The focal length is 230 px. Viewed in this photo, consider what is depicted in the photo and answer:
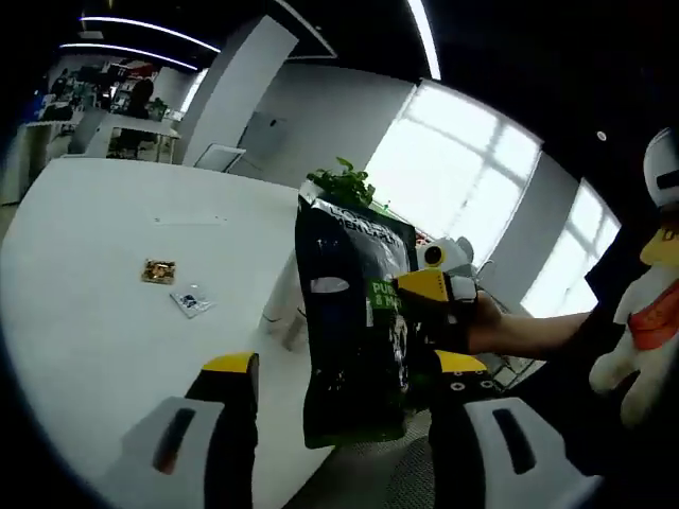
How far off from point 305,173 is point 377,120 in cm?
119.7

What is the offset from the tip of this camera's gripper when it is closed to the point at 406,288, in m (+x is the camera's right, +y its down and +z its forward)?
(0.045, -0.027, 0.021)

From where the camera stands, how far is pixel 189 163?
2156mm

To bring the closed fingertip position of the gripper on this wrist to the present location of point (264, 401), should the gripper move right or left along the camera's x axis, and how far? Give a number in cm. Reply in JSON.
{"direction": "left", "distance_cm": 10.1}

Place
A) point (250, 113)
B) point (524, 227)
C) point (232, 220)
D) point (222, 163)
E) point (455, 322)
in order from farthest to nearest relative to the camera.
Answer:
point (250, 113), point (524, 227), point (222, 163), point (232, 220), point (455, 322)

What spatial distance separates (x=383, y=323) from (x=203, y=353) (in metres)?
0.263

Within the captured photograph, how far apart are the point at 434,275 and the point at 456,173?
8.323 feet

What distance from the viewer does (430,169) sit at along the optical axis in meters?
2.316

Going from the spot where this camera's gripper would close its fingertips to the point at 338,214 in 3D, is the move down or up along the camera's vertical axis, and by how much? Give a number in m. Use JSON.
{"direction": "up", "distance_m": 0.075}

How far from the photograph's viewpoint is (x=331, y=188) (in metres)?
1.042

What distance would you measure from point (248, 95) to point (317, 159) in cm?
134.2

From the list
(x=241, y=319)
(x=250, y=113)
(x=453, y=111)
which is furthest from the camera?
(x=250, y=113)

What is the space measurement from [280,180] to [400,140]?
1.749 meters

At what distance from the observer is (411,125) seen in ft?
7.649

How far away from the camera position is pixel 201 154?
2224 mm

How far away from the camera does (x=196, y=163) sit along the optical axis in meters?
0.962

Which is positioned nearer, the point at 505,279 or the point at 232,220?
the point at 232,220

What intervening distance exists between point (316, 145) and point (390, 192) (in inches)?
47.43

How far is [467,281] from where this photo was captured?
188 mm

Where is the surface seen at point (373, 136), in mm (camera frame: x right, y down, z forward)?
(370, -1454, 2493)

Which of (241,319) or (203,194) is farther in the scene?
(203,194)

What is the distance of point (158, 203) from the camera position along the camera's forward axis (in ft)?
1.546

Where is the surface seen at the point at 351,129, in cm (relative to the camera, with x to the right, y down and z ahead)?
(9.7, -159.6, 258.1)

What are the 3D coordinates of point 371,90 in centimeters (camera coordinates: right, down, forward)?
(37.2, -218.4, 241.0)

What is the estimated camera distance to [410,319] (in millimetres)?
146

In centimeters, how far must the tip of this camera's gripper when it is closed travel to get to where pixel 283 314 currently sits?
24.4
